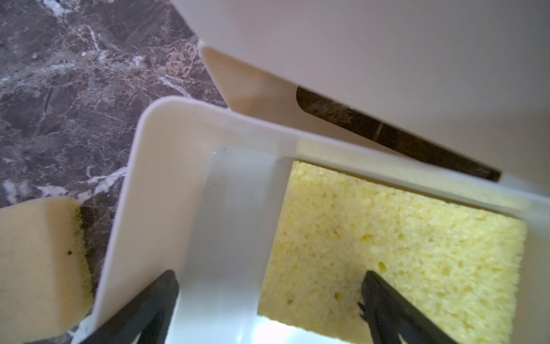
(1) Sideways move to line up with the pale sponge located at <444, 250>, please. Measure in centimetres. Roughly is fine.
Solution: 9 right
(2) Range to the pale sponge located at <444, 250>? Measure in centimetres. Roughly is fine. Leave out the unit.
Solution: 9
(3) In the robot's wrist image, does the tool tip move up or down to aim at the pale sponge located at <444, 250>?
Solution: up
